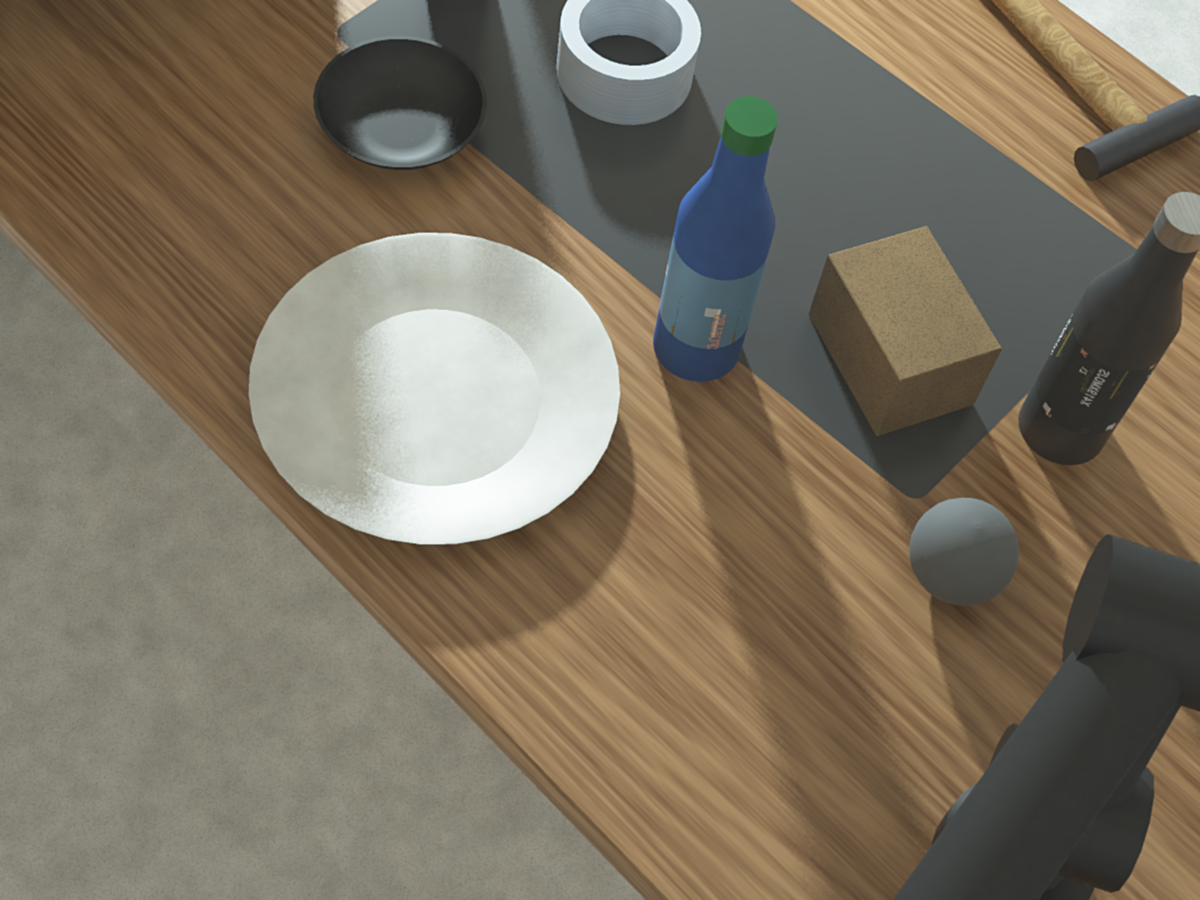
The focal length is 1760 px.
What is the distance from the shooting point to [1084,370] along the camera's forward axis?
1.084 meters

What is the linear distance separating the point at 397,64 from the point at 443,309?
21.3 cm

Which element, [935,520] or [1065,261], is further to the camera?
[1065,261]

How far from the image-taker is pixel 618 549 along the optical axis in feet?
3.631

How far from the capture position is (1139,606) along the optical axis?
819 millimetres

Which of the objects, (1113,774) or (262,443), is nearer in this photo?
(1113,774)

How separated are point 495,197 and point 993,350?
364mm

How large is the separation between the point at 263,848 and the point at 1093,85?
1.175m

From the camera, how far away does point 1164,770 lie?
1062mm

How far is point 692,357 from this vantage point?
3.780 feet

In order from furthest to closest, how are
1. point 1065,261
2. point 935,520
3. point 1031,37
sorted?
point 1031,37
point 1065,261
point 935,520

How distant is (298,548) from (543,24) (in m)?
0.935

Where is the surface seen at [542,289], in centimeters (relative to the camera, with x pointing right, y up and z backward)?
(-3.9, 10.8, -118.2)

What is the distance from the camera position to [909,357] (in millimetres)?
1116

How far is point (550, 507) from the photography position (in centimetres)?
109.2

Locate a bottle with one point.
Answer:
(1113, 341)

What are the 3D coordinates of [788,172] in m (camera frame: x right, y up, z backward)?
(0.137, 0.201, -1.275)

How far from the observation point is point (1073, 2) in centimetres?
267.1
